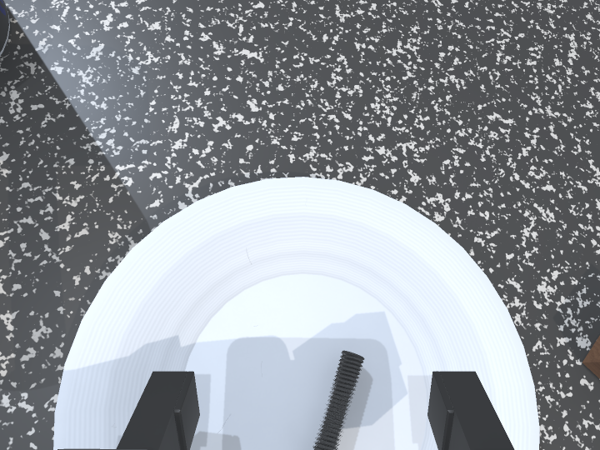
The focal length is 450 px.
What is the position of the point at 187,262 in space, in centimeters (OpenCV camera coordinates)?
(-3.7, 1.2, 14.5)

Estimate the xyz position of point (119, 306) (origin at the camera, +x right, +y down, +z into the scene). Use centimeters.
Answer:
(-5.5, 2.5, 13.6)

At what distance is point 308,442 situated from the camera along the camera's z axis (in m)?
0.141

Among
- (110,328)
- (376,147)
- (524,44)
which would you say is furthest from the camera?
(524,44)

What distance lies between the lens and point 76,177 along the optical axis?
162mm

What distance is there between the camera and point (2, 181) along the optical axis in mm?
157

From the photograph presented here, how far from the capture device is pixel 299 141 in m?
0.180

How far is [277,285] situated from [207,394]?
0.042m

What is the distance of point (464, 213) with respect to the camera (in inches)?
7.12

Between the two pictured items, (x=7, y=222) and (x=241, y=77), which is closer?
(x=7, y=222)

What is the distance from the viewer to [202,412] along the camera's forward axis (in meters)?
0.140

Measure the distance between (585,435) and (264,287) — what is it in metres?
0.126

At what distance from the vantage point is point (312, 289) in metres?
0.157

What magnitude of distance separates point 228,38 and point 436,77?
9.4 cm

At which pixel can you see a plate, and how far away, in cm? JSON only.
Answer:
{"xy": [289, 321], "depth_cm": 15.2}

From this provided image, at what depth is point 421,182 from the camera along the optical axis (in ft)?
0.598

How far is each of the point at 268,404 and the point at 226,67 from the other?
13.3 centimetres

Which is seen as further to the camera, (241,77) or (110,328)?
(241,77)

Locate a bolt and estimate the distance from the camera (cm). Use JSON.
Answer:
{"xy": [339, 400], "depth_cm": 13.9}
